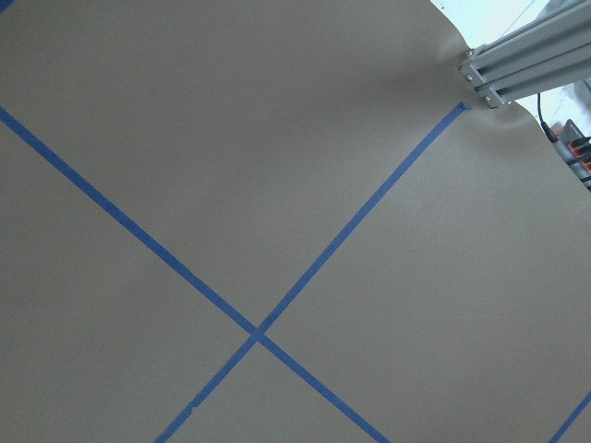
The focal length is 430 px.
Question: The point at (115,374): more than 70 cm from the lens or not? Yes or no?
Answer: no

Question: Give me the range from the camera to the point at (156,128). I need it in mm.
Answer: It's about 433 mm away.

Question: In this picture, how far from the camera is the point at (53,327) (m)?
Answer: 0.424 m, roughly.

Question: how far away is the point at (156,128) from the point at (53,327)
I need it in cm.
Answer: They're about 22.2 cm apart.

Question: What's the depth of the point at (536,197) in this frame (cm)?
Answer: 52.3 cm or so.

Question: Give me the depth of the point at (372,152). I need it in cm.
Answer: I'd estimate 47.9 cm.

